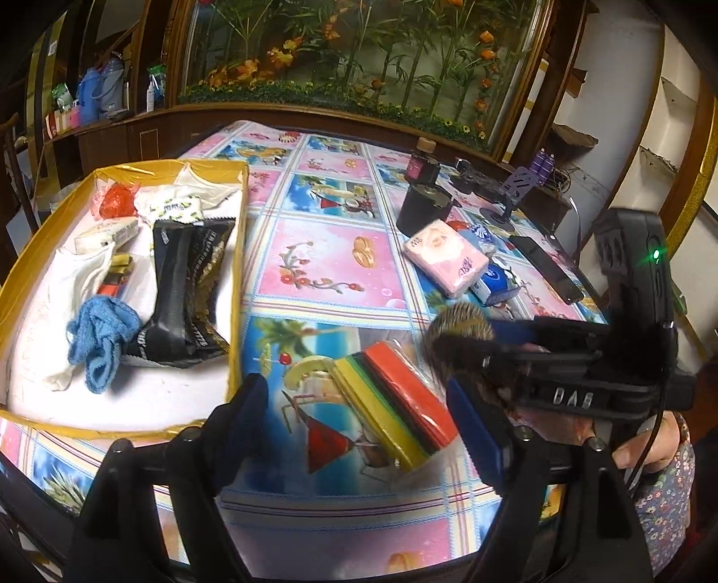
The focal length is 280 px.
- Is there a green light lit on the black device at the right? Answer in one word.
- Yes
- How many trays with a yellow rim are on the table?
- One
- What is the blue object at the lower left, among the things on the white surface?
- A crumpled blue cloth
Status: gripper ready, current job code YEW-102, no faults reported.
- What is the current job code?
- YEW-102
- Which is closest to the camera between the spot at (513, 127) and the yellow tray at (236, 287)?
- The yellow tray at (236, 287).
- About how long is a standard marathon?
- A standard marathon is about 42.2 kilometres long.
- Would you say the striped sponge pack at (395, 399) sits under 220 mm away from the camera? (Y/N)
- Y.
